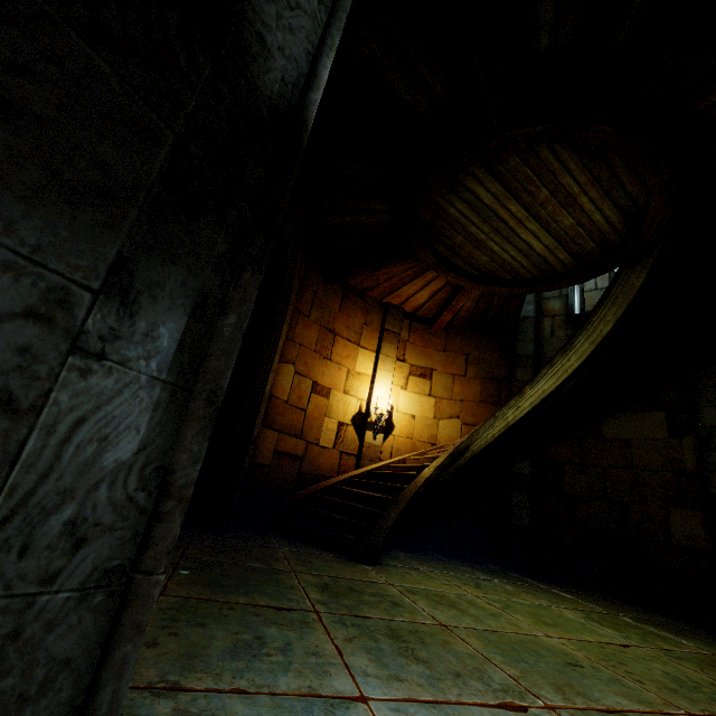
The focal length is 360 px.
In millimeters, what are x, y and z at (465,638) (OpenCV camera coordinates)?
(852, 2211, 2824)

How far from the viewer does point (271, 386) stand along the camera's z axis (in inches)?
271

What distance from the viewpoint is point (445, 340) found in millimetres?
9844

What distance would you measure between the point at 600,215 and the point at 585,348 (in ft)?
7.14

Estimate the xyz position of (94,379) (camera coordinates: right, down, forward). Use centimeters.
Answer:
(-45, 4, 62)

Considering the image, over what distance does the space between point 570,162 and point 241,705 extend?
611 centimetres

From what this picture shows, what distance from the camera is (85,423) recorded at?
0.60m

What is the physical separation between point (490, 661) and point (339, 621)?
108 cm

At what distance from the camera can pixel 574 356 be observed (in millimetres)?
6324

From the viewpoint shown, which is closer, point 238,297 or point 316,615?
point 238,297

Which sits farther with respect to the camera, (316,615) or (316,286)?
(316,286)

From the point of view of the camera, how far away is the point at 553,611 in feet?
14.2

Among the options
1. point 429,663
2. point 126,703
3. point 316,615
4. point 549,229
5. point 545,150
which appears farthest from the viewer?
point 549,229

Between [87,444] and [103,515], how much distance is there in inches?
5.1

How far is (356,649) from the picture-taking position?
7.36 ft

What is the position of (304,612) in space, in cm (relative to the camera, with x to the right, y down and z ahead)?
(-40, 191, 268)

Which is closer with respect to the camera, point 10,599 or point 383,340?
point 10,599

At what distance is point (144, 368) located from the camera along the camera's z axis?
2.26 ft

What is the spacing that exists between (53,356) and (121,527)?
1.06ft

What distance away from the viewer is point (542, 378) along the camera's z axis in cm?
639

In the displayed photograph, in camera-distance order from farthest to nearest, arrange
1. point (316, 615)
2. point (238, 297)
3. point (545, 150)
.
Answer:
point (545, 150)
point (316, 615)
point (238, 297)

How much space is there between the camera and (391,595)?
3596 millimetres

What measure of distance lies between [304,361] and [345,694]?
6.27m
